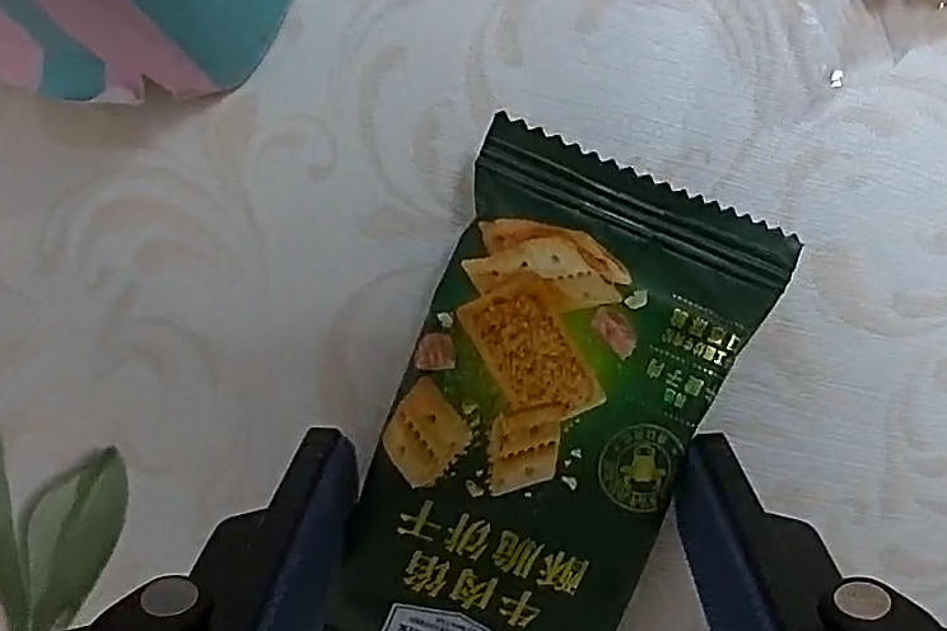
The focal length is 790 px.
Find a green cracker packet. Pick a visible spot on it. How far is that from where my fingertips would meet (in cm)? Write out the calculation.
Where the fingertips would meet: at (516, 456), depth ≈ 13.1 cm
Green cracker packet: at (592, 314), depth ≈ 11.0 cm
Ahead = object depth - fingertip depth = 11.0 - 13.1 = -2.1 cm
Right of the fingertips ≈ 1.1 cm
Down from the fingertips ≈ -2.6 cm
Straight-line distance = sqrt(ahead^2 + right^2 + down^2) = sqrt((-2.1)^2 + 1.1^2 + (-2.6)^2) = 3.5 cm
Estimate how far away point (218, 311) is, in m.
0.129
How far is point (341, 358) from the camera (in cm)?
12.9
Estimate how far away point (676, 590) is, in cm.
12.5
